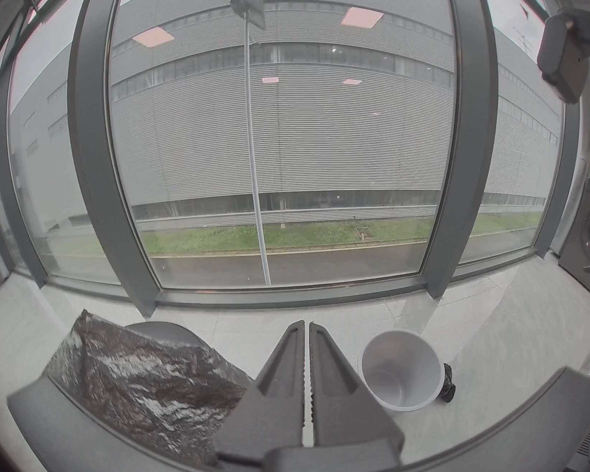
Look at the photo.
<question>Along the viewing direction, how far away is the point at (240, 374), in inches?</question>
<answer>7.4 in</answer>
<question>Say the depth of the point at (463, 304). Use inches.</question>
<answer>28.3 in</answer>
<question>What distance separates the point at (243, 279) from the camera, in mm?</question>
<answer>854 mm</answer>
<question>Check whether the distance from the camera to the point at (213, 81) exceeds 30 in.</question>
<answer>no</answer>
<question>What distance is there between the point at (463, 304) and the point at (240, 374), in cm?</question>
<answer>108.1 cm</answer>
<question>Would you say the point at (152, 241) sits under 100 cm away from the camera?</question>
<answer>yes</answer>
